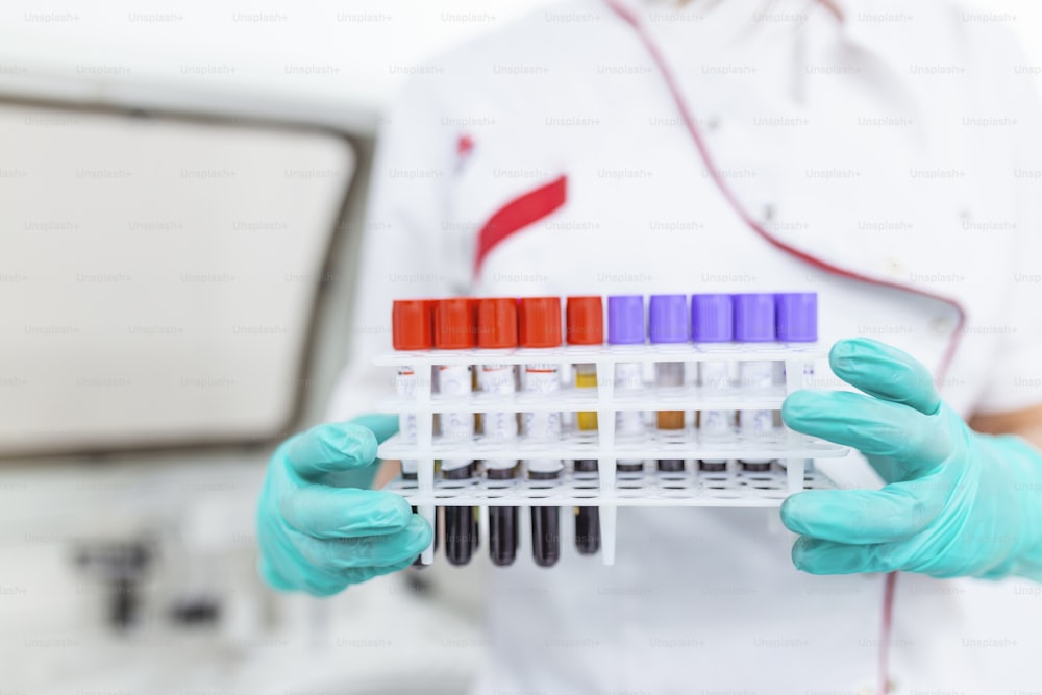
closer one? the teal latex glove seen at (332, 511) / the spot at (949, 279)

The teal latex glove seen at (332, 511).

Depth to the purple capped test tube seen at (628, 370), please.

41.0 centimeters.

70 centimeters: is the white plastic test tube rack seen at (604, 435) farther than that from the camera? Yes or no?

No.

Need depth of the spot at (600, 103) from the camera.

50.6 centimeters.

Can you estimate how far the spot at (949, 279) is from the teal latex glove seen at (332, 511)?

29.4 centimeters.

distance from the white plastic test tube rack seen at (604, 435) to the test tube seen at (543, 422)?

3.3 centimeters.

